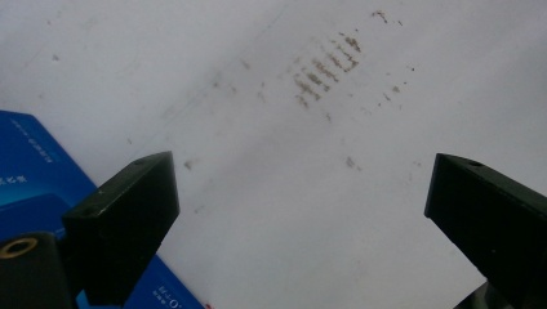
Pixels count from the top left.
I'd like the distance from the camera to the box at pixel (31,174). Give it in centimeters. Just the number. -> 20.3
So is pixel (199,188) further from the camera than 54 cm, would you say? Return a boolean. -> false
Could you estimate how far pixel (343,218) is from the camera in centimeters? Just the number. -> 25.1
